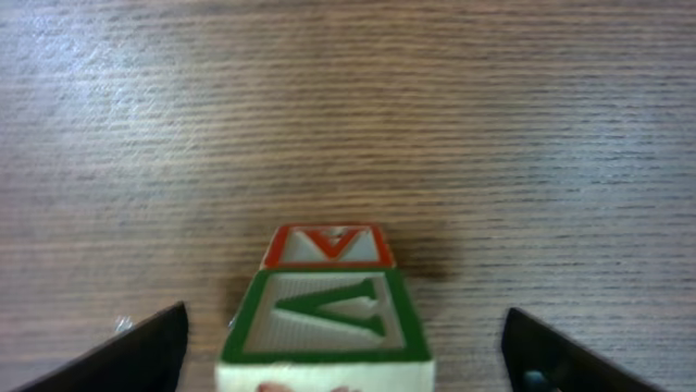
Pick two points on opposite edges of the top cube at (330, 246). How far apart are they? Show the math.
Real size ≈ 3.1 cm
Opposite edges: (270, 246), (387, 246)
Apparent size = 387 - 270 = 117 px
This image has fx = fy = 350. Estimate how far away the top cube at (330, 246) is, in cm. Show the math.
Depth = focal length × real size / apparent size = 350 × 3.1 / 117 = 9.3 cm
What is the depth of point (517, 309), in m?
0.088
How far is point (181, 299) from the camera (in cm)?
11.2
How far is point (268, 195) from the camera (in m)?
0.104
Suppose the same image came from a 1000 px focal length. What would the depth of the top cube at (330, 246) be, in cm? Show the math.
Depth = focal length × real size / apparent size = 1000 × 3.1 / 117 = 26.5 cm
